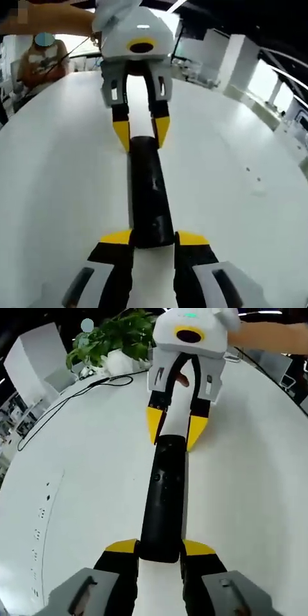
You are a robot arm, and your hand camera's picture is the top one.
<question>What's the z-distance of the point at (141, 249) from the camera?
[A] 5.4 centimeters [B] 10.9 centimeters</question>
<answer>[B] 10.9 centimeters</answer>
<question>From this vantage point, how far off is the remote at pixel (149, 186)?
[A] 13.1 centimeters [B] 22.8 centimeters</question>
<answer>[A] 13.1 centimeters</answer>
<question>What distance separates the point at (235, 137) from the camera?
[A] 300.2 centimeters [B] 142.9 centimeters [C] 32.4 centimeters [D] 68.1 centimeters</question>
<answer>[C] 32.4 centimeters</answer>
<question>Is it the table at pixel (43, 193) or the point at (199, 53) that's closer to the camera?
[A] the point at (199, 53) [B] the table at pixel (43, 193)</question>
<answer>[B] the table at pixel (43, 193)</answer>
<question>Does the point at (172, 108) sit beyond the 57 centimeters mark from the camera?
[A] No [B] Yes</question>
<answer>[A] No</answer>
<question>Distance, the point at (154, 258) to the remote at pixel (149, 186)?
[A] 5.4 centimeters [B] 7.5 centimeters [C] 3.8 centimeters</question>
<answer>[B] 7.5 centimeters</answer>
